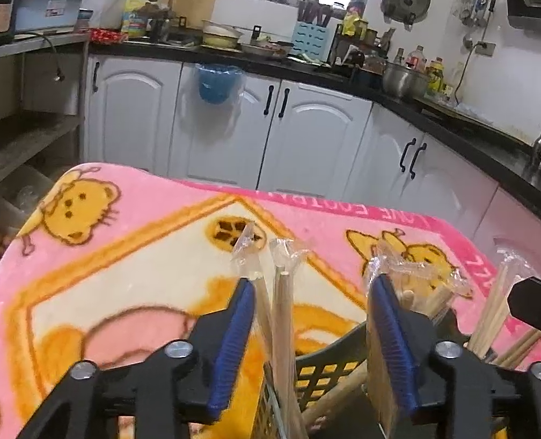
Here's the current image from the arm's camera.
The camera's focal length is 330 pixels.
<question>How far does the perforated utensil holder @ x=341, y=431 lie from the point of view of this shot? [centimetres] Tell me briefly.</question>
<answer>Estimated at 19.3 cm.</answer>
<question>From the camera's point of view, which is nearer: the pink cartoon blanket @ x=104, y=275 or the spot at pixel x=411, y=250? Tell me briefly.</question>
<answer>The pink cartoon blanket @ x=104, y=275 is closer.</answer>
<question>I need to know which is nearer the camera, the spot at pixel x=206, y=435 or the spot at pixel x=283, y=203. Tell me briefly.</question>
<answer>Pretty sure it's the spot at pixel x=206, y=435.</answer>
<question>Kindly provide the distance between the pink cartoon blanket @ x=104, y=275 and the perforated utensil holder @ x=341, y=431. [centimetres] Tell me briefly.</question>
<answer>Looks like 29.7 cm.</answer>
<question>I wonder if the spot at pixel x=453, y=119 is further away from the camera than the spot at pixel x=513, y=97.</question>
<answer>no</answer>
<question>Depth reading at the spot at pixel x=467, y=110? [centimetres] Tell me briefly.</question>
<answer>The depth is 129.3 cm.</answer>
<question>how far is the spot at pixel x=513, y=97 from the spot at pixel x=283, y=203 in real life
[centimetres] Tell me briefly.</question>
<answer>About 125.9 cm apart.</answer>
